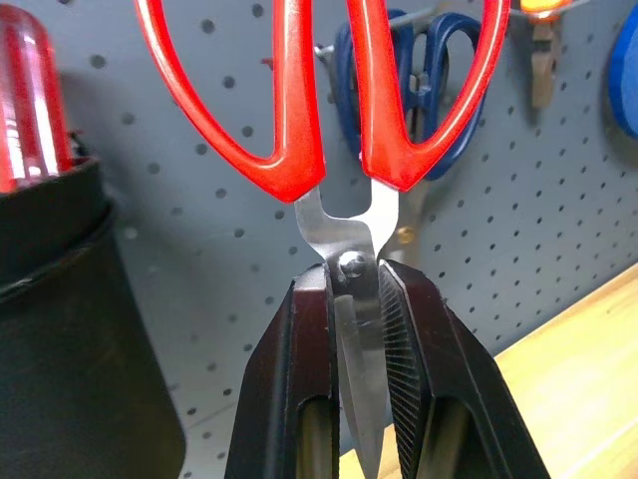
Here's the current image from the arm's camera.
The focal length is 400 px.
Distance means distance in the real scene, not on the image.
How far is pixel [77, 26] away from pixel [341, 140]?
13.1 cm
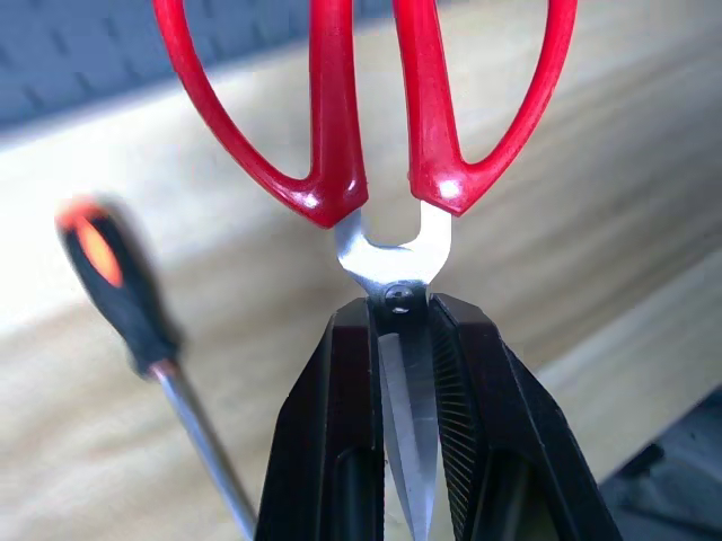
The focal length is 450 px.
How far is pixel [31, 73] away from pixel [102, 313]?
14.8 cm
